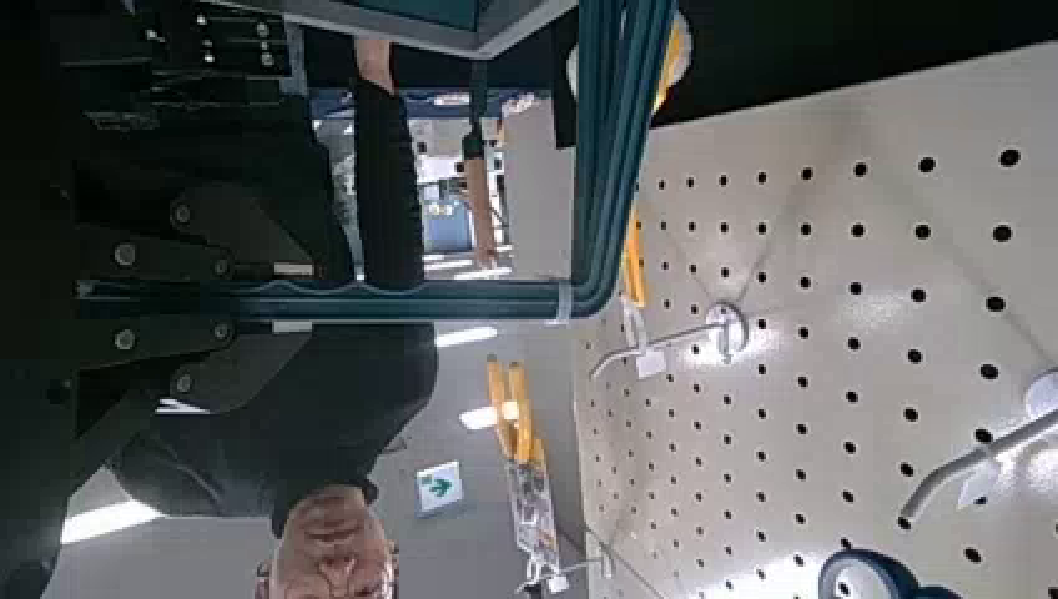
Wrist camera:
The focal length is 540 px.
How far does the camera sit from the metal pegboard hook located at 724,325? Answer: Approximately 344 mm.
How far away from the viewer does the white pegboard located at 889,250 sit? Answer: Roughly 250 mm.
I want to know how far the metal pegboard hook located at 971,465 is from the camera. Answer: The depth is 166 mm.
